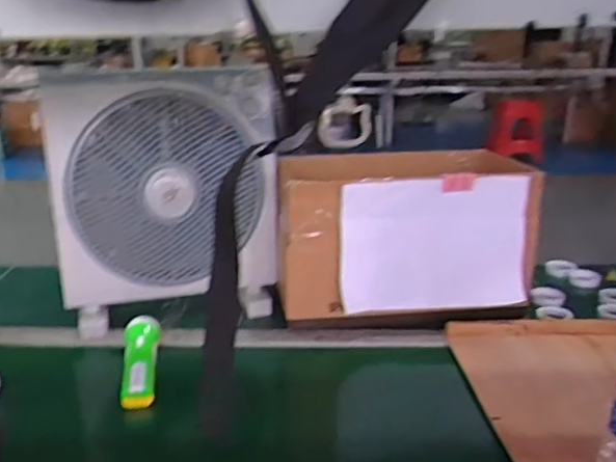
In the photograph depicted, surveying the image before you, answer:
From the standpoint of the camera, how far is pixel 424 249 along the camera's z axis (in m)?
1.219

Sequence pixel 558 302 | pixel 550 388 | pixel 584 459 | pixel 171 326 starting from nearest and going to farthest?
1. pixel 584 459
2. pixel 550 388
3. pixel 171 326
4. pixel 558 302

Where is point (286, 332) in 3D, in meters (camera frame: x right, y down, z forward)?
(-0.038, 0.175, 1.046)

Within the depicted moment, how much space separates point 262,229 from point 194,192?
15.5 centimetres

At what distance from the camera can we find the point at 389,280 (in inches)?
51.74

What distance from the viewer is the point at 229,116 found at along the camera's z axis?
0.984 m

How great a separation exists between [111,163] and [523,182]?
26.26 inches

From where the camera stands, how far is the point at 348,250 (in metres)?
1.343

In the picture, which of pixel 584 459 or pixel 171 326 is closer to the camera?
pixel 584 459

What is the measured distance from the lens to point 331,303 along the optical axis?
1.038m

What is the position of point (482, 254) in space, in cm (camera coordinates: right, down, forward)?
(31.5, 4.3, 113.2)

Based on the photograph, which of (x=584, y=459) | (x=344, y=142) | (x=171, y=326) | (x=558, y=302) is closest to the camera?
(x=344, y=142)

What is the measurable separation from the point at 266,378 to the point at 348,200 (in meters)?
0.404

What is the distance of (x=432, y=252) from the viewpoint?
1.219 m

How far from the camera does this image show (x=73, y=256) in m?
0.989

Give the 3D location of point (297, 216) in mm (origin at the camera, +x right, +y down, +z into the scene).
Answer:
(-18, -24, 992)

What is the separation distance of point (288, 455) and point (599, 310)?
655 millimetres

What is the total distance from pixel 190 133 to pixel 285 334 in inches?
14.83

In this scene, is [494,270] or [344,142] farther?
[494,270]

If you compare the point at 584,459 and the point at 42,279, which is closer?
the point at 584,459

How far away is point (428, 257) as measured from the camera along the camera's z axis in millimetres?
1229

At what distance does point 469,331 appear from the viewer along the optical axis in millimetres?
1042

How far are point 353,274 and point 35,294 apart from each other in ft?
2.297
